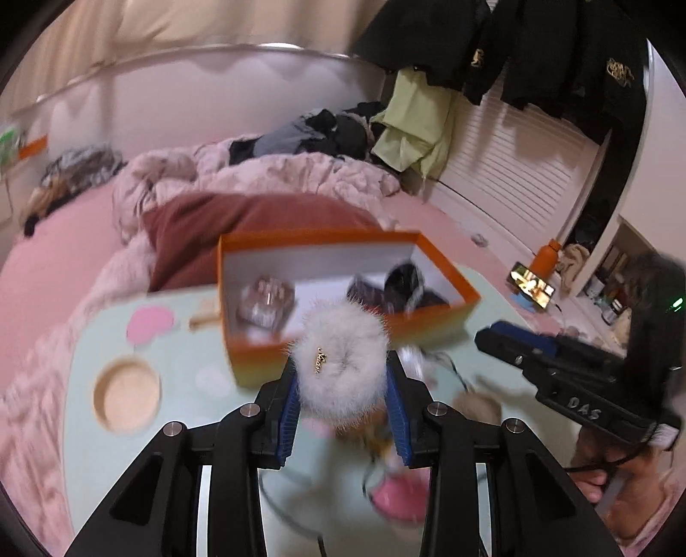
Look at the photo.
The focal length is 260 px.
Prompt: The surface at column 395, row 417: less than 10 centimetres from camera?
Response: Yes.

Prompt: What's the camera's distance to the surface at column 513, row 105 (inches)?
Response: 22.3 inches.

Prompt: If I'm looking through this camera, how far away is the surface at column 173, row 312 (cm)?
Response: 23.8 centimetres.

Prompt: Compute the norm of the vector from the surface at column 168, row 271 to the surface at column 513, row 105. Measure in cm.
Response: 101.0 centimetres.

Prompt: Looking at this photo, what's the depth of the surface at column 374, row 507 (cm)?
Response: 14.3 centimetres.

